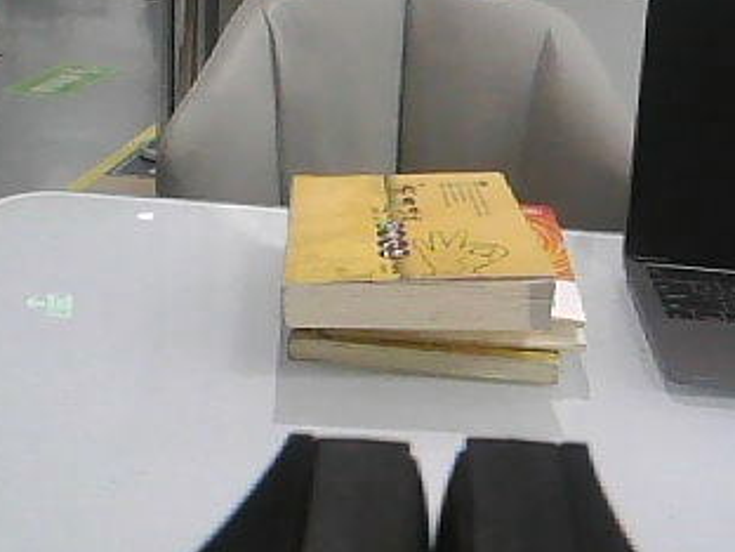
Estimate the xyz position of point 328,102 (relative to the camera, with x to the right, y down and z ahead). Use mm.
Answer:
(-40, -178, 1187)

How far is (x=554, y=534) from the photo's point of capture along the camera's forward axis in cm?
9.7

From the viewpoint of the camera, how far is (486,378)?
0.642m

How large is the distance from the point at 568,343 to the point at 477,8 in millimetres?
634

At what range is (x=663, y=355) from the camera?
26.31 inches

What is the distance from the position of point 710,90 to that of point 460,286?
310 mm

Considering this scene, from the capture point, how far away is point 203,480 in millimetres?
531

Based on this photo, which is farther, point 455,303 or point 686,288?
point 686,288

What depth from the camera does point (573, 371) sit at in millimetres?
659

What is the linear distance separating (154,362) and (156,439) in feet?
0.301

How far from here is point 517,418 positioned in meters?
0.602

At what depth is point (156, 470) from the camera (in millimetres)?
539

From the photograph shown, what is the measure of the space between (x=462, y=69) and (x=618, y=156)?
0.207 m

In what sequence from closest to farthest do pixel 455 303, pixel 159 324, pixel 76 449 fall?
pixel 76 449
pixel 455 303
pixel 159 324

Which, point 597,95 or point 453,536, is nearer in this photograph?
point 453,536

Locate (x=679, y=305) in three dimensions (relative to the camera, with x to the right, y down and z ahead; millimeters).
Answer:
(204, 19, 744)

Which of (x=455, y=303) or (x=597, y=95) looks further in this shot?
(x=597, y=95)

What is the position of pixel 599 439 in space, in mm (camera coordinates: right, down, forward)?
(118, 84, 584)

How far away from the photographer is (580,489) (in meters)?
0.105

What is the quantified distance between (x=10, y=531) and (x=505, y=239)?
12.25 inches

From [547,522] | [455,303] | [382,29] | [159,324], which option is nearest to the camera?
[547,522]

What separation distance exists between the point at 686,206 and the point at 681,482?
1.061 feet

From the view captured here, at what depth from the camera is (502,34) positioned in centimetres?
117.9
